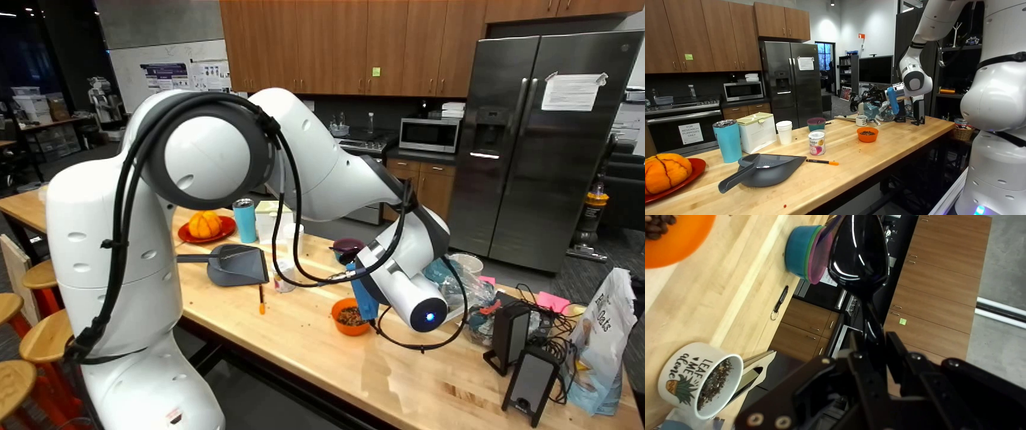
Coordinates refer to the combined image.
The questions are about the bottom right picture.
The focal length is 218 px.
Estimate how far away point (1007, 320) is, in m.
2.739
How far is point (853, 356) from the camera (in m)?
0.126
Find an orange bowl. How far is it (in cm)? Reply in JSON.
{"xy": [692, 244], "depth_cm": 17.9}
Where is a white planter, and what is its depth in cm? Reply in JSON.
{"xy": [689, 364], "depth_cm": 24.1}
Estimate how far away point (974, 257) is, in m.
2.321
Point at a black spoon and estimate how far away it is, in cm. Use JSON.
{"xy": [858, 250], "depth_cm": 16.6}
